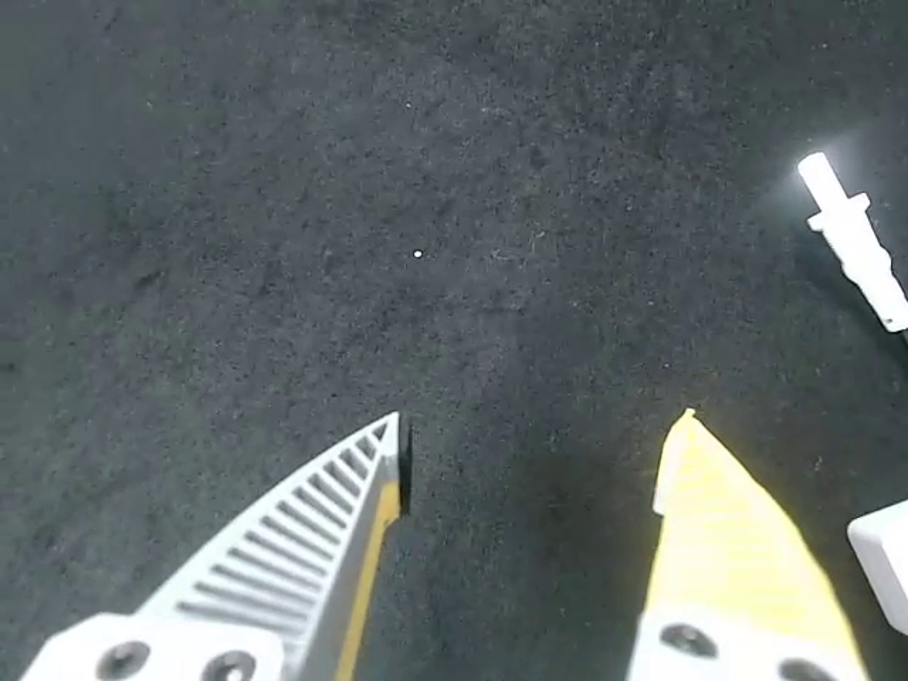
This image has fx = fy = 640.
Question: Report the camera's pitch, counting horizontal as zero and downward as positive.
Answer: around 77 degrees

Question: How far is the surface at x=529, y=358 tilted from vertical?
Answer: around 90 degrees

